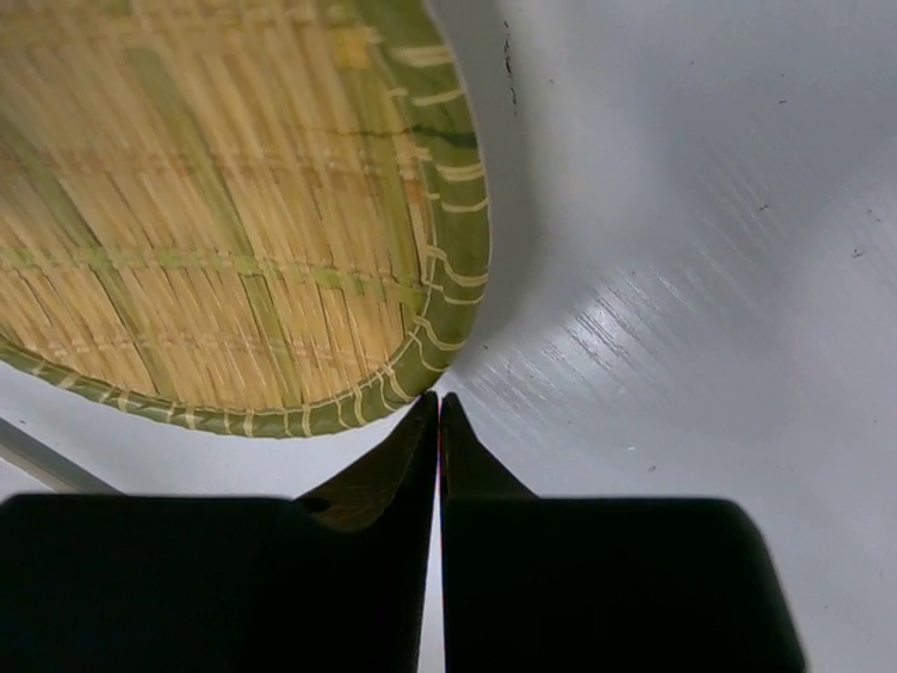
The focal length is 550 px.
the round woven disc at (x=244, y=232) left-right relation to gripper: Left
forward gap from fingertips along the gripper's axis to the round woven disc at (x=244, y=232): 0.9 inches
